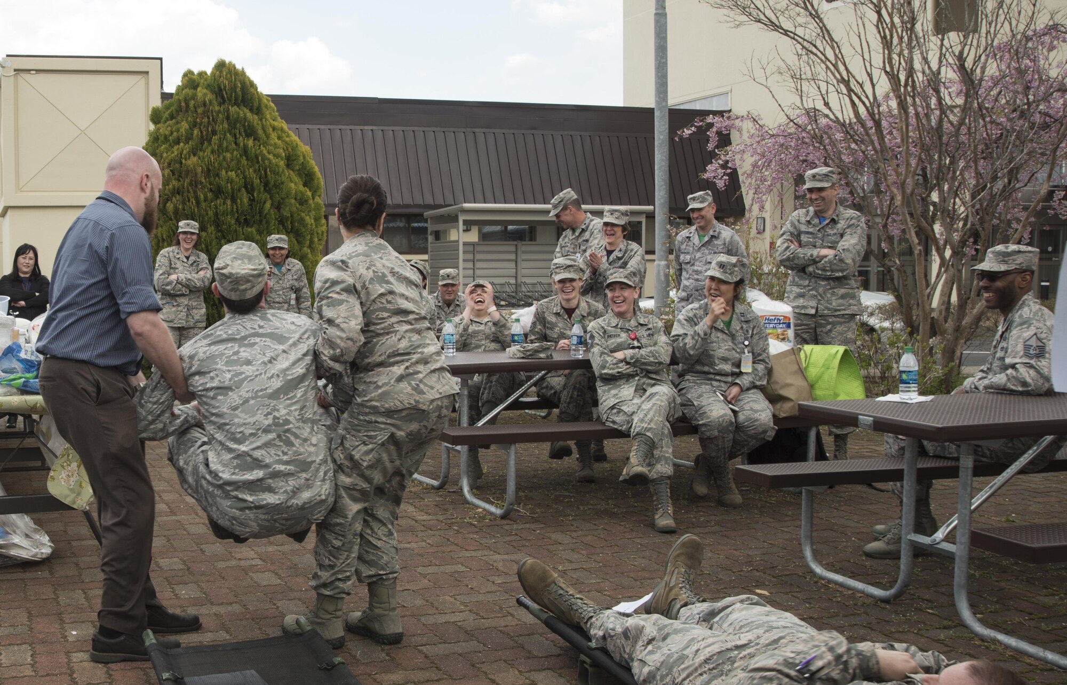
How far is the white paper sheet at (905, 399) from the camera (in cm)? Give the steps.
Opposite edges: (878, 397), (931, 400)
Actual size ≈ 25.8 cm
Size in pixels = √((931 - 878)² + (400 - 397)²) = 53 px
Focal length ≈ 1020 px
Depth = focal length × actual size / size in pixels = 1020 × 25.8 / 53 = 496.5 cm
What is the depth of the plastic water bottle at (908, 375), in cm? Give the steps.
Opposite edges: (908, 346), (908, 397)
Actual size ≈ 25.8 cm
Size in pixels = 397 - 346 = 51 px
Depth = focal length × actual size / size in pixels = 1020 × 25.8 / 51 = 516.0 cm
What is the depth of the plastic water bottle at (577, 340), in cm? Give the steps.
Opposite edges: (576, 318), (577, 358)
Actual size ≈ 27.7 cm
Size in pixels = √((577 - 576)² + (358 - 318)²) = 40 px
Depth = focal length × actual size / size in pixels = 1020 × 27.7 / 40 = 706.4 cm
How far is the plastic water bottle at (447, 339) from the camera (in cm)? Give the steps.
Opposite edges: (447, 318), (449, 356)
Actual size ≈ 29.0 cm
Size in pixels = √((449 - 447)² + (356 - 318)²) = 38 px
Depth = focal length × actual size / size in pixels = 1020 × 29.0 / 38 = 778.4 cm
